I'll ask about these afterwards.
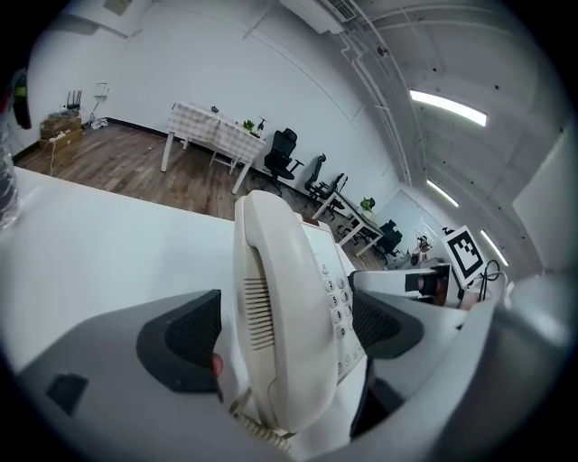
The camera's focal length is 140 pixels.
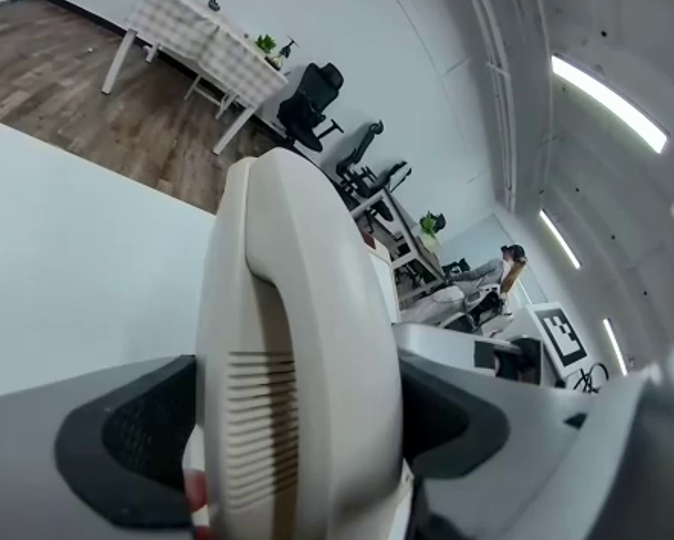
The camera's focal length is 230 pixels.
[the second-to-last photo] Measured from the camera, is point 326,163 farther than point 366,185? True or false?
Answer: False
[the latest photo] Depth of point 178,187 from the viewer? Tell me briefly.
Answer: 1.0 metres, roughly.
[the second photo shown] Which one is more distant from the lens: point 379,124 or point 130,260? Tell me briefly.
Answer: point 379,124
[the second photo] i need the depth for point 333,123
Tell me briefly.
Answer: Depth: 2.3 metres.
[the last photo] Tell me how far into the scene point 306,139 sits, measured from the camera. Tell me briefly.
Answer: Looks like 2.1 metres.
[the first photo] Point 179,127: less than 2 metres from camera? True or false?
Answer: True
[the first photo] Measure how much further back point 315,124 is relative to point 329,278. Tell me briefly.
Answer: About 2.2 metres.
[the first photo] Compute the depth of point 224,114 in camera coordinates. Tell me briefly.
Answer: Somewhere near 1.8 metres.
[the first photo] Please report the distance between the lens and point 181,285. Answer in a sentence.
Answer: It's roughly 0.1 metres from the lens.
